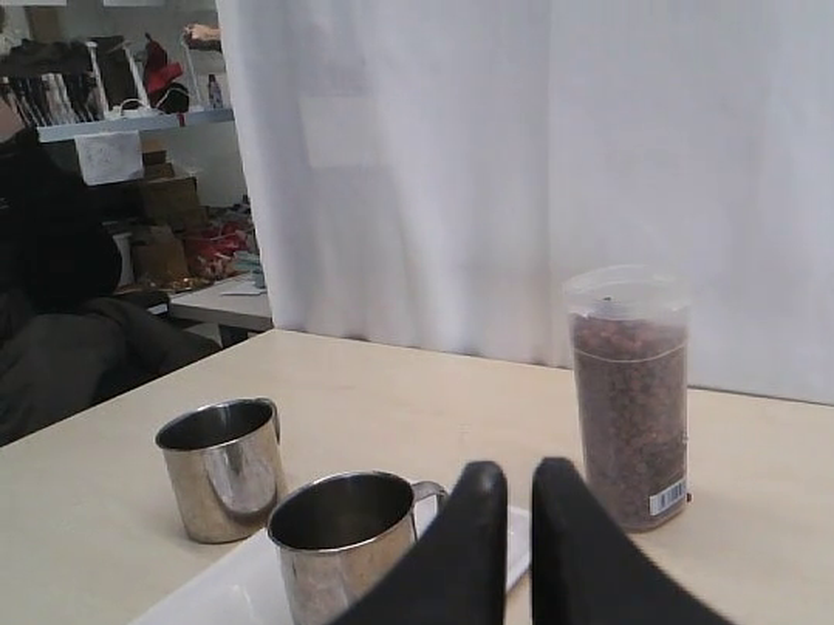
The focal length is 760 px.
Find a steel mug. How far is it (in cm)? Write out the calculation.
Position in the image: (218, 447)
Endpoints: (209, 405), (252, 533)
Apparent size = √((252 - 209)² + (533 - 405)²) = 135 px
Physical size ≈ 10.0 cm
Distance = focal length · physical size / apparent size = 760 · 10.0 / 135 = 56.3 cm
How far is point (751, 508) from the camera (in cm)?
53.7
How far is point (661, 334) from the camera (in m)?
0.464
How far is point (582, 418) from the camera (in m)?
0.514
